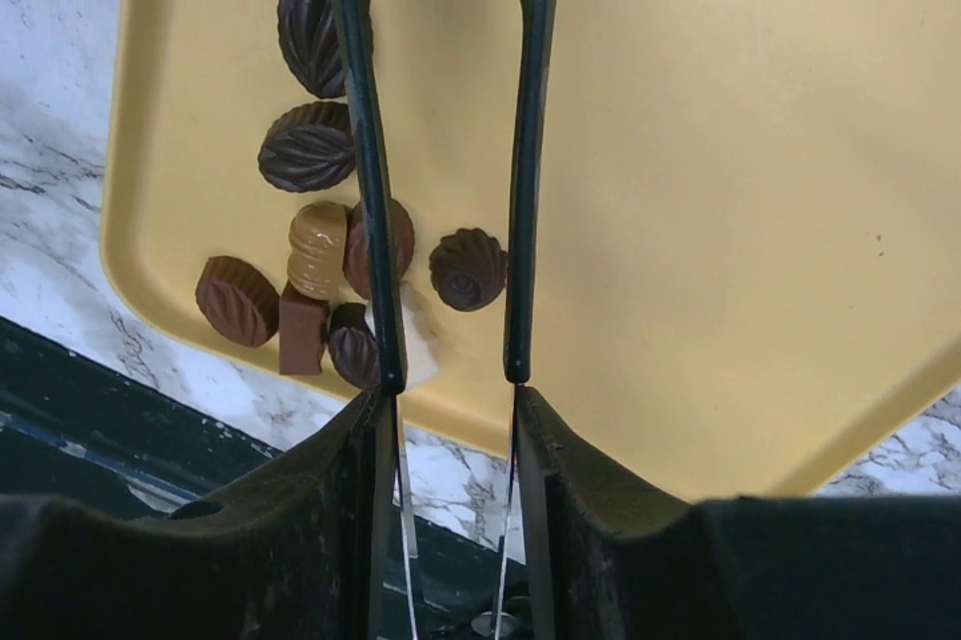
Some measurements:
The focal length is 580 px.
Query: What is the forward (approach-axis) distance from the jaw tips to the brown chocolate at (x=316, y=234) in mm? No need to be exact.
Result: 61 mm
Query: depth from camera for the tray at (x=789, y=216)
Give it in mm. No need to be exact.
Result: 194 mm
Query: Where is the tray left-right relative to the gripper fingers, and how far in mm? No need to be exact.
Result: 111 mm to the right
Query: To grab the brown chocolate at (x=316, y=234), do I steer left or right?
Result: left
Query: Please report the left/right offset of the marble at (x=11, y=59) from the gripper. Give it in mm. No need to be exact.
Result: 139 mm to the left
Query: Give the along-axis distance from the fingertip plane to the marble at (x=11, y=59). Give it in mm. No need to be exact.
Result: 96 mm
